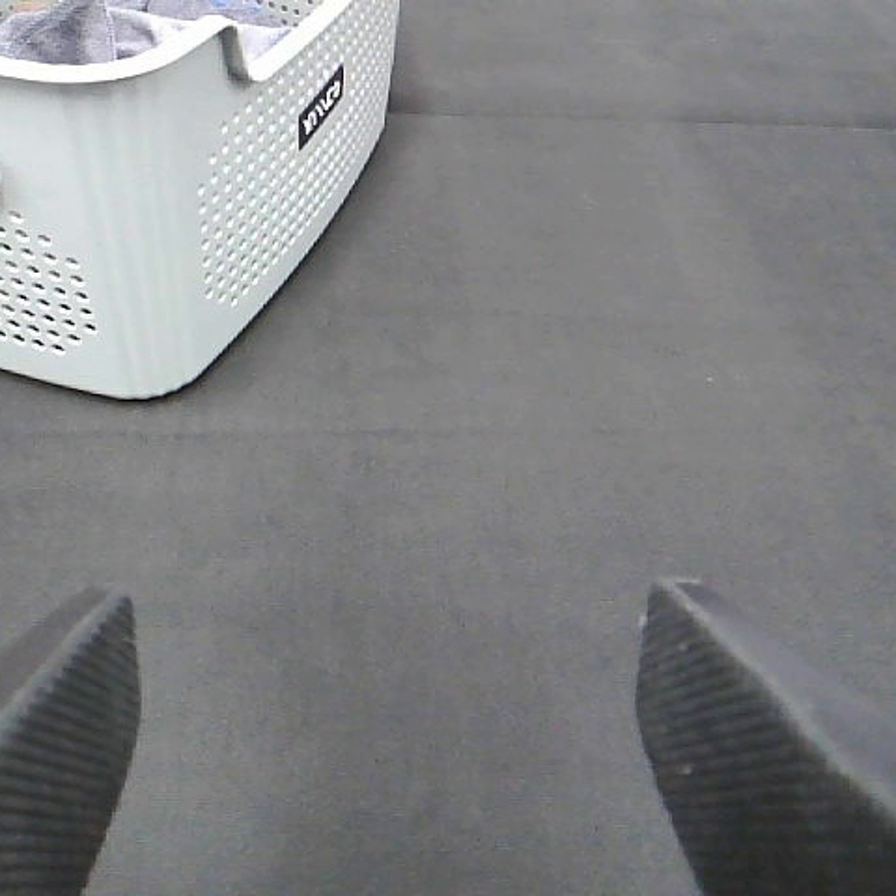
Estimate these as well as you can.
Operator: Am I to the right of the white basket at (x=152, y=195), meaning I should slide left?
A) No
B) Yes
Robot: B) Yes
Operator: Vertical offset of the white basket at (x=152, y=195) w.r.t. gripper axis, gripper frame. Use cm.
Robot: up by 1.8 cm
